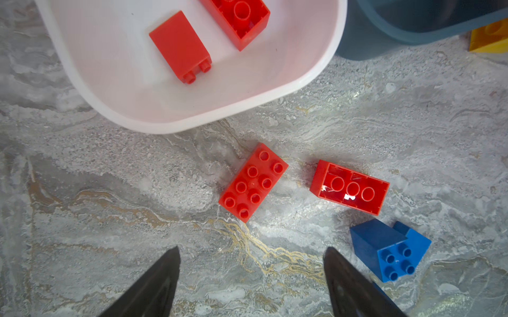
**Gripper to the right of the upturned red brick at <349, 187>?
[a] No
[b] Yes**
a

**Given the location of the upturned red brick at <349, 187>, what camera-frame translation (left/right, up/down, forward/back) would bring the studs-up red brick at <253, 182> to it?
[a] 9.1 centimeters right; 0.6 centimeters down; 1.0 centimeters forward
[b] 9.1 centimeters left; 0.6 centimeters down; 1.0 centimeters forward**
a

